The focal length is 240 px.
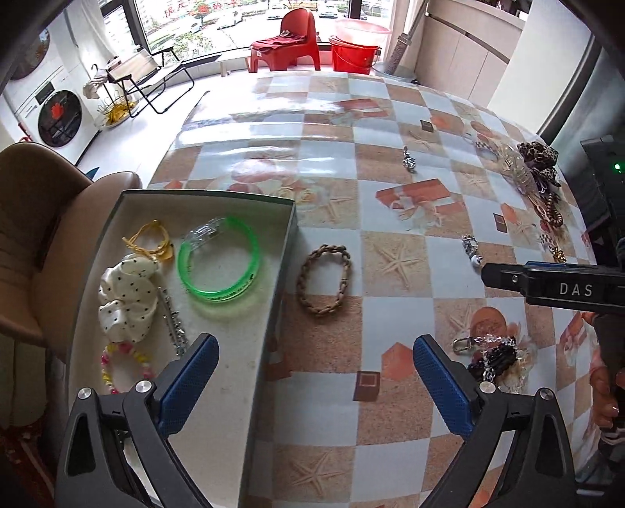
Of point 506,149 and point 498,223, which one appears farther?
point 506,149

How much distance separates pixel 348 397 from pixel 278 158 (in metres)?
0.255

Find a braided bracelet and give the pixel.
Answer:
(324, 279)

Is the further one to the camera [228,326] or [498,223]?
[498,223]

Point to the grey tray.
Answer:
(282, 250)

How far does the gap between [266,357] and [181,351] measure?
0.246 ft

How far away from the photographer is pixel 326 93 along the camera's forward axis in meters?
0.310

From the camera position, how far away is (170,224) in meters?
0.219

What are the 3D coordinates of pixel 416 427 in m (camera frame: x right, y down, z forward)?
(0.086, 0.135, 0.157)

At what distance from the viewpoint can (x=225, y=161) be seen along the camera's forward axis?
0.258m

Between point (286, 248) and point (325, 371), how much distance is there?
0.101 metres

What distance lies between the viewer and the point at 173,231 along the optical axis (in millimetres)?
216

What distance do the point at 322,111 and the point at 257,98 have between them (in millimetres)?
115

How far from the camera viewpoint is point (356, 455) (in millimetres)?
150

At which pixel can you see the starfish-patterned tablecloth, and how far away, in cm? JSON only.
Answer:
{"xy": [391, 258], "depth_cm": 21.3}

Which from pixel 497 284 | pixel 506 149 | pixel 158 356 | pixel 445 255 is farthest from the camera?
pixel 506 149

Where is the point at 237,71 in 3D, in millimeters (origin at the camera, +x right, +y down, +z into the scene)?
(-618, -1558, 1376)

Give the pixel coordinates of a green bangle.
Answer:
[219,266]

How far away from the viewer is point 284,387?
6.78 inches

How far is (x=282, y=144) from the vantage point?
267 millimetres

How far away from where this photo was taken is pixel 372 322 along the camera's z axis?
0.630 feet
